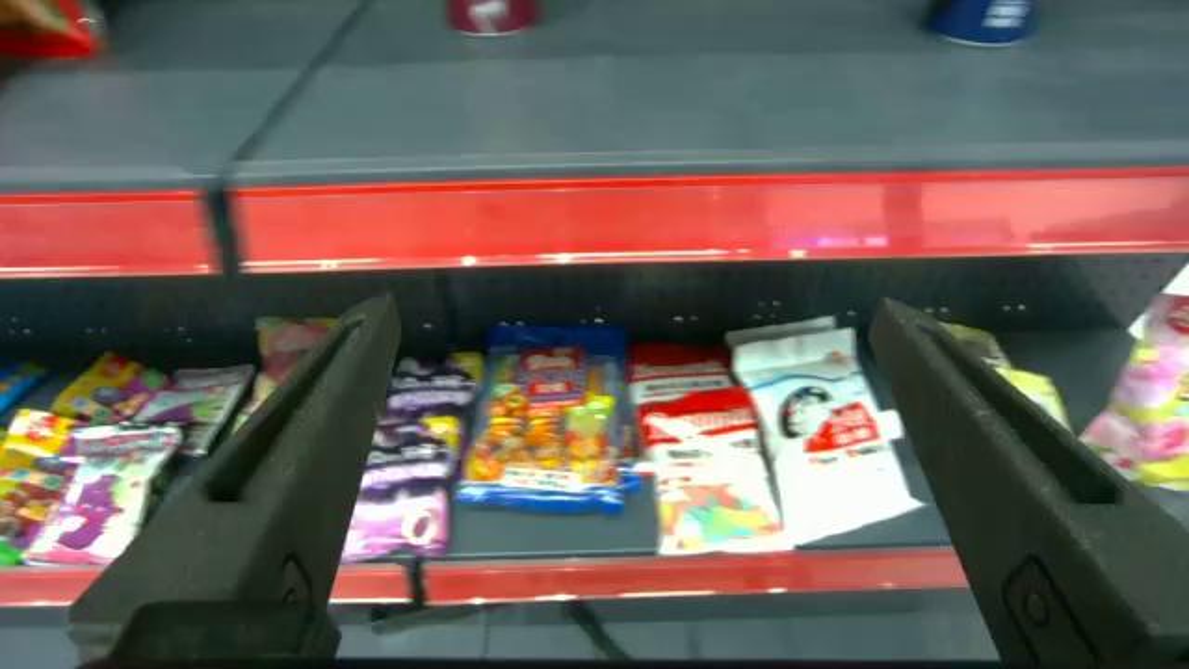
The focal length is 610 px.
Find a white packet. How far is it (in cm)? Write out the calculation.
Location: (836, 463)
Edge pixels: (795, 337), (856, 528)
Size in the image = sqrt((856 - 795)^2 + (528 - 337)^2) = 201 px
Real size: about 21.2 cm
Depth = focal length * real size / size in the image = 610 * 21.2 / 201 = 64.3 cm
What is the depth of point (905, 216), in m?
0.283
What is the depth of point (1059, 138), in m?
0.290
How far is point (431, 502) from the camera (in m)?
0.602
